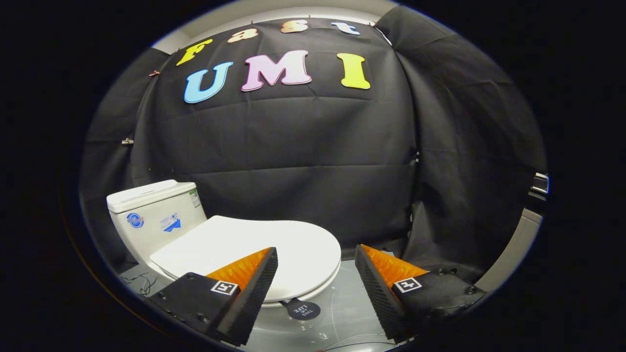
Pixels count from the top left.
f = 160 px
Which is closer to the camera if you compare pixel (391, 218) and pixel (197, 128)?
Pixel (197, 128)
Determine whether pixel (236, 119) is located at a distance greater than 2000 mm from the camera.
No
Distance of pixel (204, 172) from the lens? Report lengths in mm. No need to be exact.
Around 663 mm
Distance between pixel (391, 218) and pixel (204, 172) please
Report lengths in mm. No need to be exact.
Around 1032 mm
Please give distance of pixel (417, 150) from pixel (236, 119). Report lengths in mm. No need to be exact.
Around 979 mm
